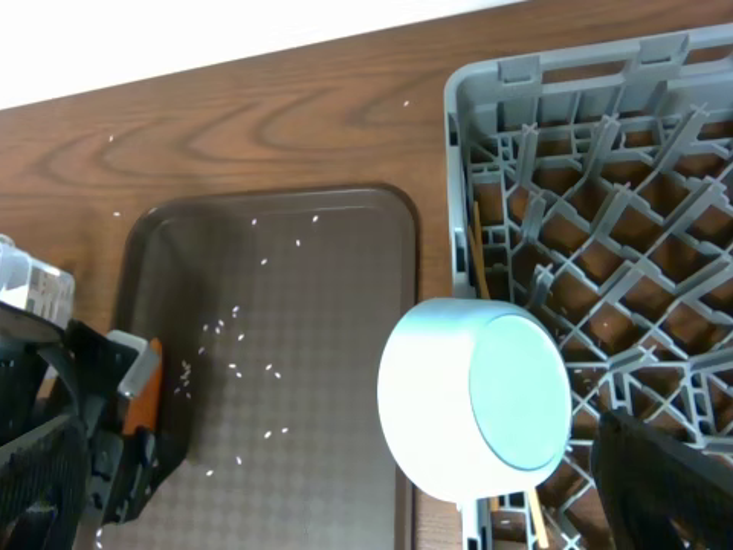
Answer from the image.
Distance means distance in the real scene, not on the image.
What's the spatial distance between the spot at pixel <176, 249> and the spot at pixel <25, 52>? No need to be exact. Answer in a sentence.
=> Measured in 3D, the distance from the spot at pixel <176, 249> to the spot at pixel <25, 52> is 12 inches.
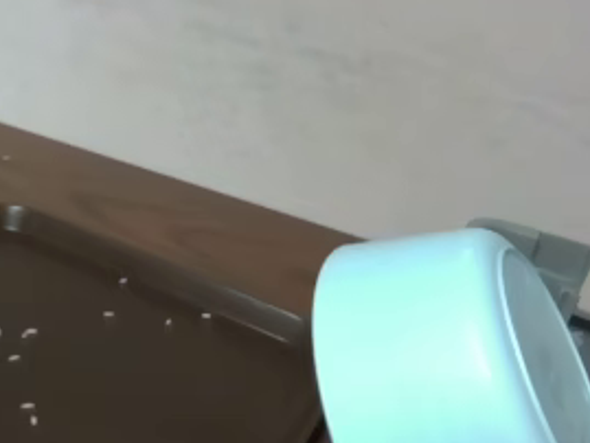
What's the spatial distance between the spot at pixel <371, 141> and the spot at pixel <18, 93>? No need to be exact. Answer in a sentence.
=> Measured in 3D, the distance from the spot at pixel <371, 141> to the spot at pixel <18, 93> is 14 inches.
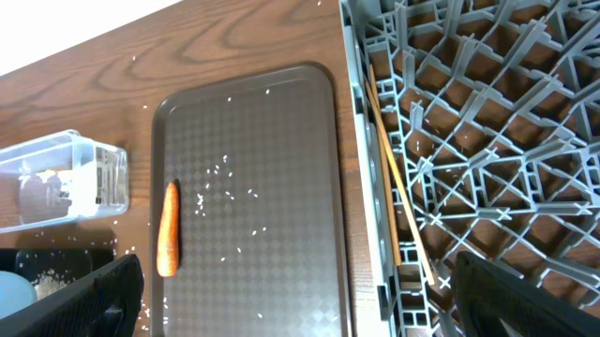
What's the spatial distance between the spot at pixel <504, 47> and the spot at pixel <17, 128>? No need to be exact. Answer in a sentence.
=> Measured in 3D, the distance from the spot at pixel <504, 47> to the spot at pixel <17, 128> is 35 inches.
